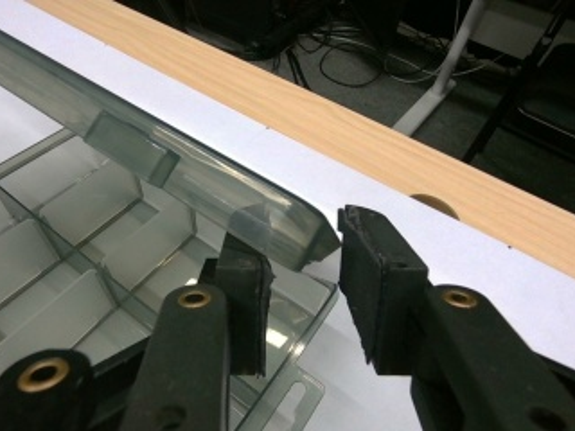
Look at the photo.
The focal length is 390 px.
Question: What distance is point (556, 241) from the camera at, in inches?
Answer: 12.4

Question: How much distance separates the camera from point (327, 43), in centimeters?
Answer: 172.5

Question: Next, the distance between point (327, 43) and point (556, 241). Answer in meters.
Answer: 1.610

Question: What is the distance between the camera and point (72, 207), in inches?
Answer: 8.5

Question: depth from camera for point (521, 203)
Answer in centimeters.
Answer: 33.7

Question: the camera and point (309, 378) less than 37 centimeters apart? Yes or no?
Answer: yes

